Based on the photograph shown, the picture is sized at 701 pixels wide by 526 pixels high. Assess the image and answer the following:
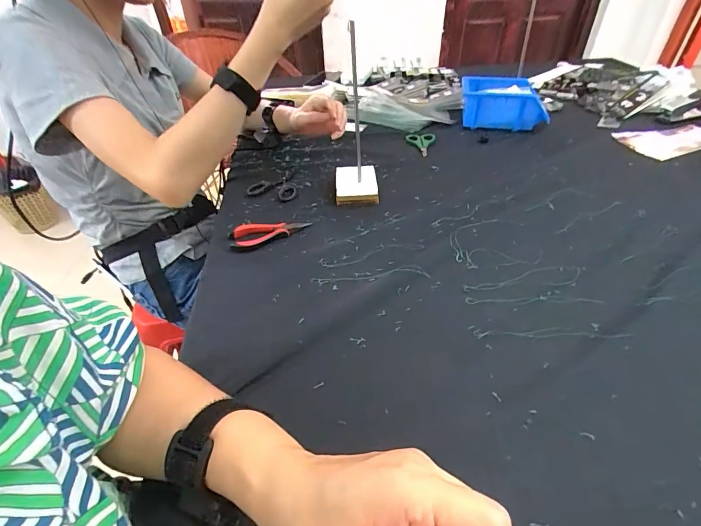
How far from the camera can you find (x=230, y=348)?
409 mm

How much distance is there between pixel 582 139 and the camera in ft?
2.57

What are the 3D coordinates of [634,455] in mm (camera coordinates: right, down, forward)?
(238, 161, 312)

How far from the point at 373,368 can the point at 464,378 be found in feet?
0.30

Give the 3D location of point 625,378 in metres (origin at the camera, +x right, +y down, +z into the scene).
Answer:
(0.270, 0.113, 0.365)

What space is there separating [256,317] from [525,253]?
368 mm

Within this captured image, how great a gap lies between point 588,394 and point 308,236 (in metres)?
0.38

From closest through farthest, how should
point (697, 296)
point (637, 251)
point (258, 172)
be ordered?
point (697, 296), point (637, 251), point (258, 172)

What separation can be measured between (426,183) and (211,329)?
429 mm

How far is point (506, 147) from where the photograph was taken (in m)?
0.77

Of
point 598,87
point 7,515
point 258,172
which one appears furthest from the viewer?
point 598,87

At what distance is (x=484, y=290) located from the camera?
46.1 cm

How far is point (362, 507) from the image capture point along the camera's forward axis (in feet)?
0.56

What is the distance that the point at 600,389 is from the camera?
0.36 metres

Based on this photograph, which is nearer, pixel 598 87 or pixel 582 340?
pixel 582 340

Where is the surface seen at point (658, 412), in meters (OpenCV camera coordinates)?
(0.280, 0.136, 0.338)

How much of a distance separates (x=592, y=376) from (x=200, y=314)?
0.43 m

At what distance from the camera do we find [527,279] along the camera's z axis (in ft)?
1.56

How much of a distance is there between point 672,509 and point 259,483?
31.3cm

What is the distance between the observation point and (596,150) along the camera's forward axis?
74.3 centimetres

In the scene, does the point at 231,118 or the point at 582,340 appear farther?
the point at 231,118

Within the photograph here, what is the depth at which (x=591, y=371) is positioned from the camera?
0.37 metres

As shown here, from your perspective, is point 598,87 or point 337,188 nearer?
point 337,188
